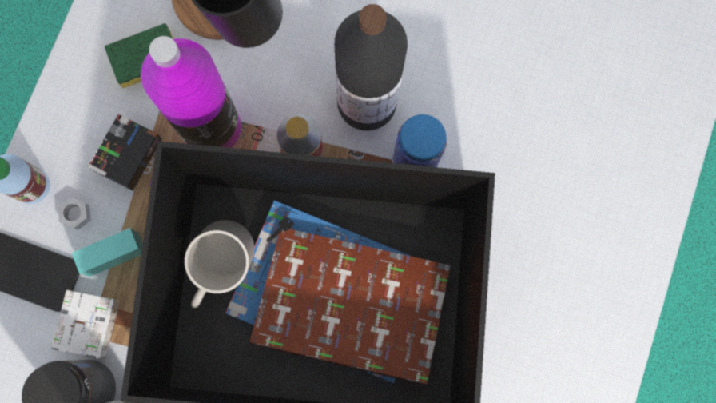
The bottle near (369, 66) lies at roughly 94.8 cm from the camera.
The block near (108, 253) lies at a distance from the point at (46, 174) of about 16.8 cm.
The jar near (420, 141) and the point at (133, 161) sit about 41.4 cm from each other.
